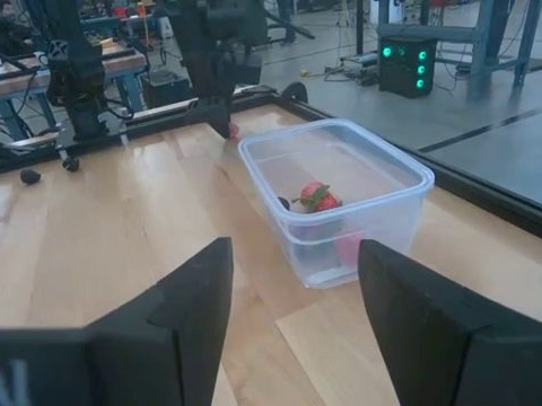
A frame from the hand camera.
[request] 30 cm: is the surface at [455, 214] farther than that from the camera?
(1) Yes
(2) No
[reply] (1) Yes
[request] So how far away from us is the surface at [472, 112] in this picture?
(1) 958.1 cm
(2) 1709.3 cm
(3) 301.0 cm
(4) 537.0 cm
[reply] (3) 301.0 cm
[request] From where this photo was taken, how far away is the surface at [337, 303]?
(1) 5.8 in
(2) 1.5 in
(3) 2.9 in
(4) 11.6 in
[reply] (4) 11.6 in
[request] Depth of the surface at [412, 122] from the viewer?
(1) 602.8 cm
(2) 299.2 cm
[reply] (2) 299.2 cm
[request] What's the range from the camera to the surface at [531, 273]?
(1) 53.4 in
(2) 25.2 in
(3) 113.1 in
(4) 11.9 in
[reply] (4) 11.9 in
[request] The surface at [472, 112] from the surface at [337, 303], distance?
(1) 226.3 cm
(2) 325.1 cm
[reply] (2) 325.1 cm
